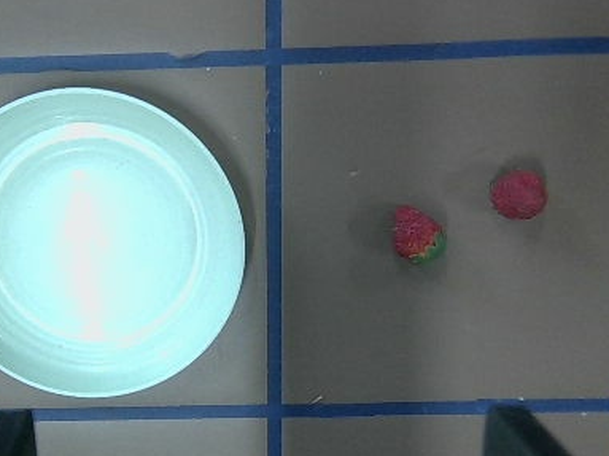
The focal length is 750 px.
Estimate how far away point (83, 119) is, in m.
0.451
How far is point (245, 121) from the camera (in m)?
0.462
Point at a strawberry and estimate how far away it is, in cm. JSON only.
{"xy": [420, 239], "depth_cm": 44.8}
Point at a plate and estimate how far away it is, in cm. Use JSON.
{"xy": [88, 234], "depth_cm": 47.5}
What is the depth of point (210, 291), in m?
0.474
